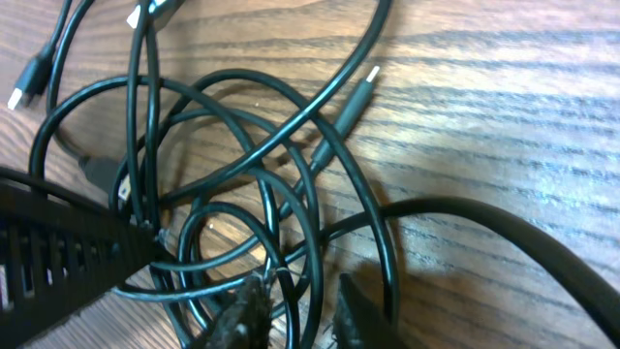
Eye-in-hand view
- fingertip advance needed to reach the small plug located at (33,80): 14.6 cm.
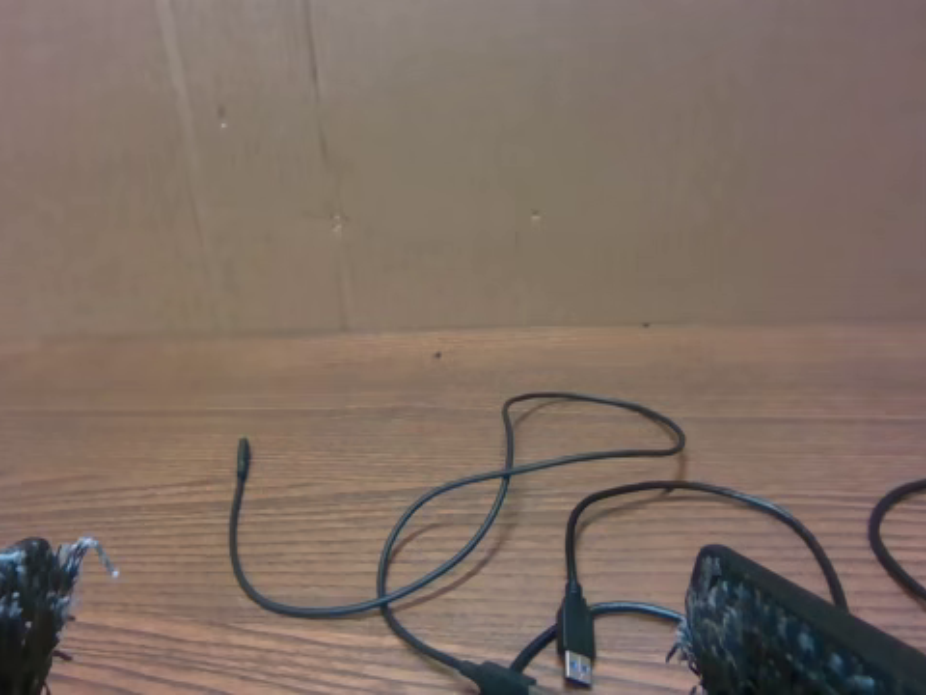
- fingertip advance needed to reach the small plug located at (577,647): 12.8 cm.
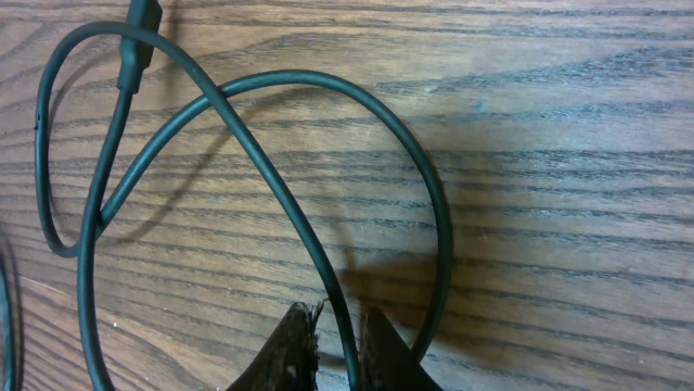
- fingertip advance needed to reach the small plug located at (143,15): 6.2 cm.
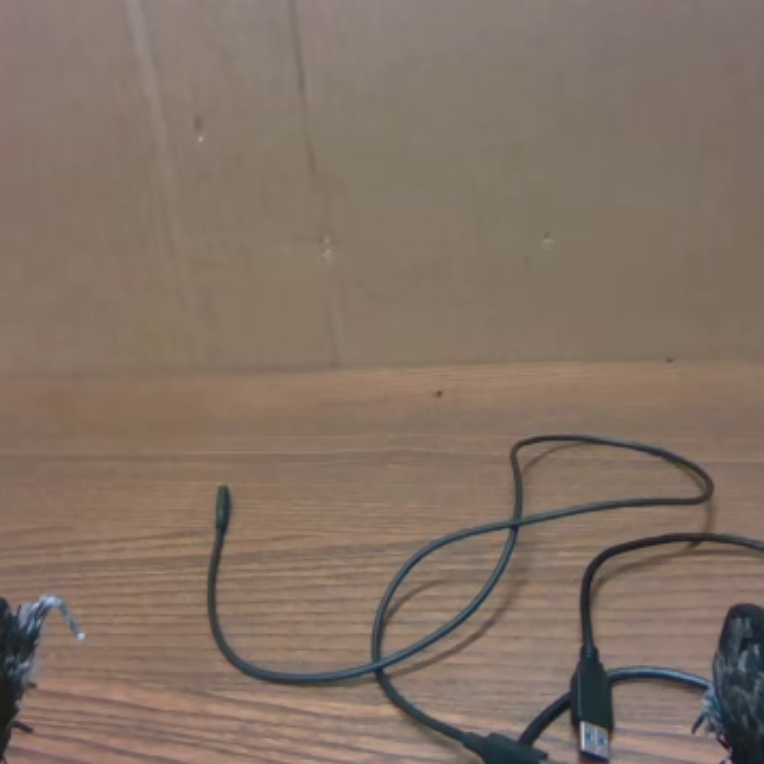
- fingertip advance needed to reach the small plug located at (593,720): 12.7 cm.
